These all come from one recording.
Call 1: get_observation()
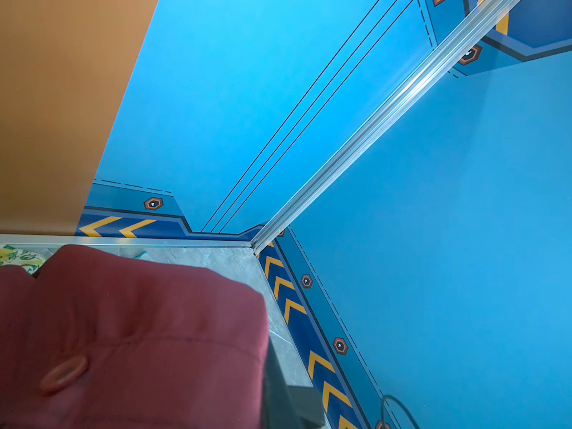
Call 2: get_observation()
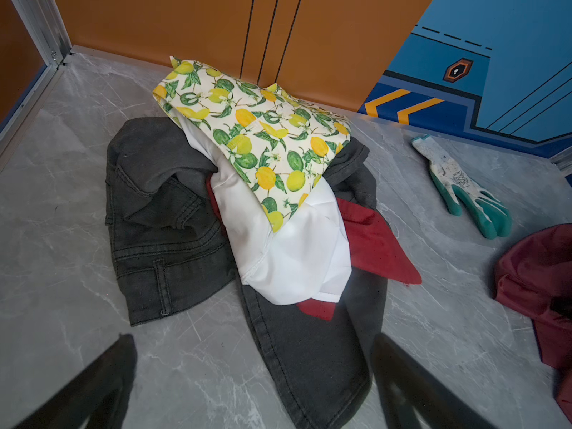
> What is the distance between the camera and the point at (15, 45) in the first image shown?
Looks like 245 millimetres.
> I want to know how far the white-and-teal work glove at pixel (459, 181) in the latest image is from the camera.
Around 522 millimetres.
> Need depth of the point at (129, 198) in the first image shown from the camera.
499 millimetres, roughly.
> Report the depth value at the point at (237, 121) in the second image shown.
About 248 millimetres.
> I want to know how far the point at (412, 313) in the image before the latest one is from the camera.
636 millimetres.
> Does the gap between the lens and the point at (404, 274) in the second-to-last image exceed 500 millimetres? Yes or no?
yes
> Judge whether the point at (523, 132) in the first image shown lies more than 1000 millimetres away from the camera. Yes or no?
no
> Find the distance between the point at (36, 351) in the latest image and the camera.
Its depth is about 206 millimetres.
